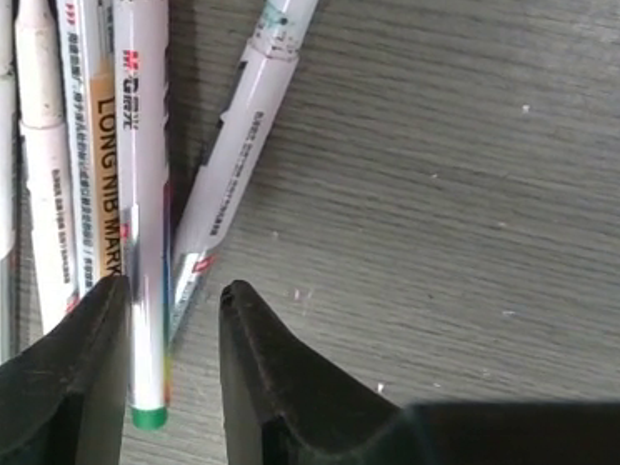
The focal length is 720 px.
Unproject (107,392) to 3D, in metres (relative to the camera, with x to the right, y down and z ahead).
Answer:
(-0.031, 0.024, 0.106)

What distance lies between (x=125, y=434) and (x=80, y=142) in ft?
0.33

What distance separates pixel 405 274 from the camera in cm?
16.5

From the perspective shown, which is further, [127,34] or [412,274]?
[412,274]

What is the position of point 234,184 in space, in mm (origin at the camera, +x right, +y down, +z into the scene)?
(-16, -10, 147)

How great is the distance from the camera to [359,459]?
4.5 cm

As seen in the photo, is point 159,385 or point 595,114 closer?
point 595,114

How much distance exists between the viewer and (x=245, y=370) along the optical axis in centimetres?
9.5

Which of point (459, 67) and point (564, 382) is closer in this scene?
point (459, 67)

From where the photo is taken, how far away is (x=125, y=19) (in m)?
0.13

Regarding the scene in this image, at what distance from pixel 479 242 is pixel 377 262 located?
0.070 feet

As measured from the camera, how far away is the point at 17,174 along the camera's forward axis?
0.501 feet

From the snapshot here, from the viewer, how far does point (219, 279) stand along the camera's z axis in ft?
0.55

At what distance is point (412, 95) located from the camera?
5.55 inches

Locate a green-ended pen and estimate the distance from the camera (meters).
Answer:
(149, 130), 0.138 meters

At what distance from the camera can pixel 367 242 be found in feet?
0.53

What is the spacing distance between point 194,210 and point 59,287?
0.130 feet

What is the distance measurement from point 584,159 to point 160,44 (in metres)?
0.08
